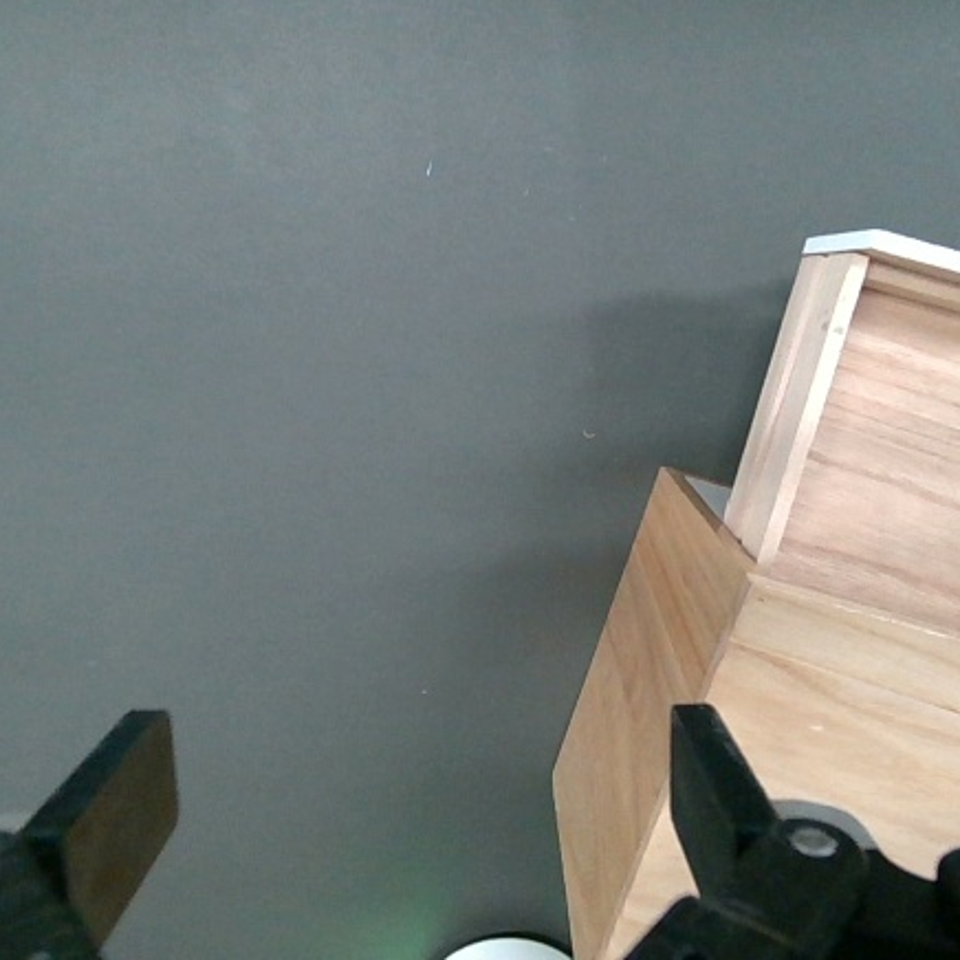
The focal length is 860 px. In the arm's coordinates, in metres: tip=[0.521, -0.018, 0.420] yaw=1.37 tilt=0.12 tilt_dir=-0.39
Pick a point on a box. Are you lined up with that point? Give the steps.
Box: pixel (826, 784)
Going straight down, the gripper lands at: (478, 405)
Error right in the image ≈ 0.173 m
Error up in the image ≈ -0.158 m
Image right, in the arm's axes = (cos(yaw), sin(yaw)) = (cos(1.37), sin(1.37)) = (0.199, 0.980)
Image up, in the arm's axes = (-sin(yaw), cos(yaw)) = (-0.980, 0.199)
Move = error right * image right + error up * image up = 0.173 * (0.199, 0.980) + (-0.158) * (-0.980, 0.199) = (0.189, 0.138) m
Goal = tip + move = (0.521, -0.018) + (0.189, 0.138) = (0.710, 0.120) m
Distance to move = sqrt(0.189^2 + 0.138^2) = 0.234 m
Lined up (within 0.02 m)? 0.234 >= 0.02, so no
